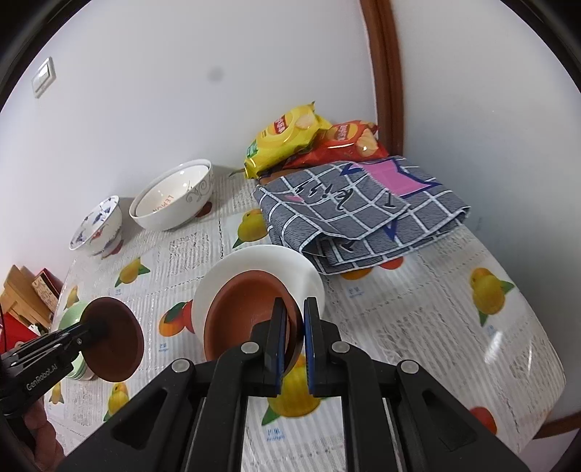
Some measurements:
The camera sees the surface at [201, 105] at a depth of 38.9 centimetres.
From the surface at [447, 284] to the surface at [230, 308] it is 23.5 centimetres.
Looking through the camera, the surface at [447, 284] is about 21.7 centimetres away.
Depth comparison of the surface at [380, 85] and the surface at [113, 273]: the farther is the surface at [380, 85].
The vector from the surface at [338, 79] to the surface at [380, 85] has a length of 10.6 centimetres.
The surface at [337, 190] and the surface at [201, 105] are 36.1 centimetres apart.
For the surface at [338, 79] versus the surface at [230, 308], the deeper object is the surface at [338, 79].
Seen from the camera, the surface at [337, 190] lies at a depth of 31.1 centimetres.
